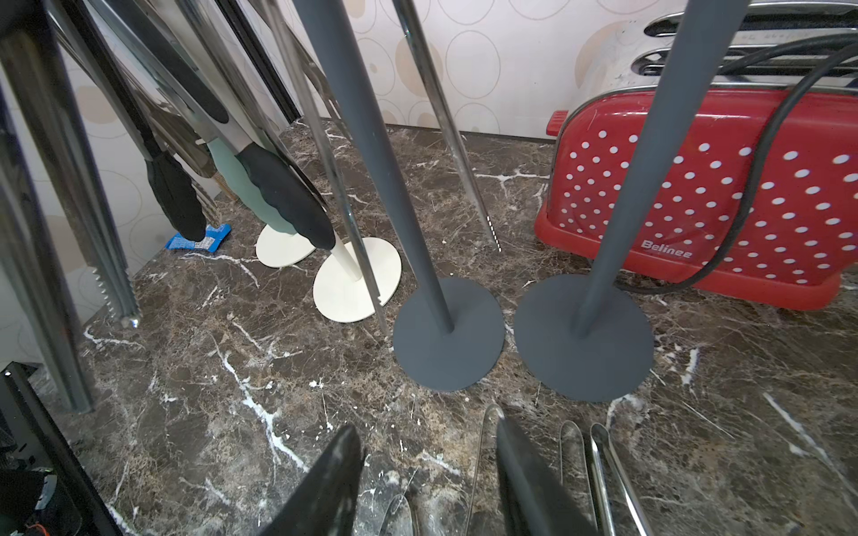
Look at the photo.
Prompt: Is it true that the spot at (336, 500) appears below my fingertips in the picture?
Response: Yes.

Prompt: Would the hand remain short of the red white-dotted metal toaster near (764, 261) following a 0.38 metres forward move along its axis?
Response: No.

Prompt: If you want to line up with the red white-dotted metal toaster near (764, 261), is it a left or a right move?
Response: It's right for the red white-dotted metal toaster near (764, 261).

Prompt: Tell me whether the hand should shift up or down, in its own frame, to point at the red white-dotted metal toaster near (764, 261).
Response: To aim directly at the red white-dotted metal toaster near (764, 261), the end effector must shift, in its own frame, down.

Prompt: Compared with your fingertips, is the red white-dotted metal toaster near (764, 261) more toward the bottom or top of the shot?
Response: The red white-dotted metal toaster near (764, 261) is nearer the top of the shot than the fingertips.

